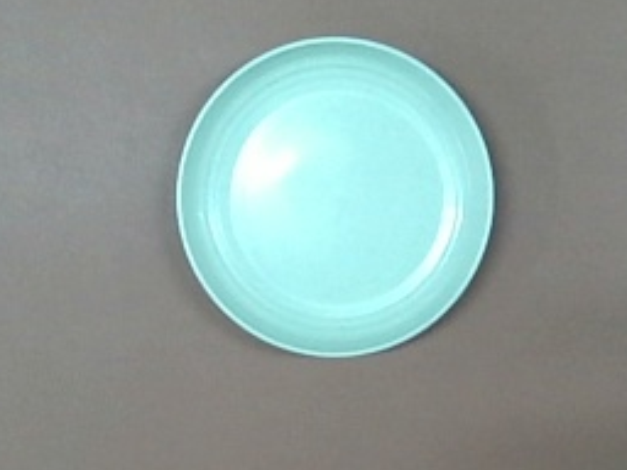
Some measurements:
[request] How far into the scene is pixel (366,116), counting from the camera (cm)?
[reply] 61.9 centimeters
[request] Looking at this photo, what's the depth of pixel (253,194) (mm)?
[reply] 625 millimeters
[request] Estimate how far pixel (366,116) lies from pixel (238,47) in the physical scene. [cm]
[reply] 9.3 centimeters
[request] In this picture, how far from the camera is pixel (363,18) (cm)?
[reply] 62.4 centimeters
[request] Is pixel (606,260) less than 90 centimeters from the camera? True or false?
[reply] true
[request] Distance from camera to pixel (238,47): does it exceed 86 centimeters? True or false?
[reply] false
